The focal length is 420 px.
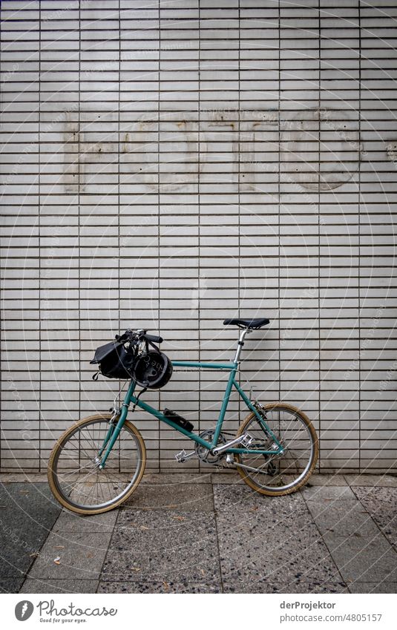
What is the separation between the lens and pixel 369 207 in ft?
14.9

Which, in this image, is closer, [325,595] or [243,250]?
[325,595]

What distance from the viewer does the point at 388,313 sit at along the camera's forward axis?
4578 millimetres

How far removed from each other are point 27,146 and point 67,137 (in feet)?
1.47

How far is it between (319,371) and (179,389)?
5.02 ft

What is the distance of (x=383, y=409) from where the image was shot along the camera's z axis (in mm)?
4594

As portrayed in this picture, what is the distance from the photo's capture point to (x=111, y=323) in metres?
4.59

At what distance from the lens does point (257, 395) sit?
180 inches

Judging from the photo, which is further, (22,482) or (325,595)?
(22,482)

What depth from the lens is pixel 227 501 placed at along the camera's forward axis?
4.08 metres

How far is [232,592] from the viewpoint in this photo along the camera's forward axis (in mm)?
2973

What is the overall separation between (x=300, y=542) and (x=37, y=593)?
204cm

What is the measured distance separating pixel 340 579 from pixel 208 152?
4.04m

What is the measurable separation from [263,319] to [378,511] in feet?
6.81

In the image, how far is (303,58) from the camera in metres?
4.48

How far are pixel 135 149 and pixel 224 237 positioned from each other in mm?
1332

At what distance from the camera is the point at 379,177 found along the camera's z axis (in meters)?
4.54

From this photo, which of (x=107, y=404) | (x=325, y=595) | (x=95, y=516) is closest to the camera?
(x=325, y=595)

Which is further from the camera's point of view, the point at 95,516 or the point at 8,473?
the point at 8,473

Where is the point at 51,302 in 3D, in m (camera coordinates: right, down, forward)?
(-1.60, -0.14, 4.61)

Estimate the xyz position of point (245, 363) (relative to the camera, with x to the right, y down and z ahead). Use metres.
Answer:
(0.50, 0.52, 4.56)

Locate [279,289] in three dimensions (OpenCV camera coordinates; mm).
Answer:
(873, -272, 4566)

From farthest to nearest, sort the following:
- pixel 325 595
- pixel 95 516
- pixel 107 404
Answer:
pixel 107 404
pixel 95 516
pixel 325 595
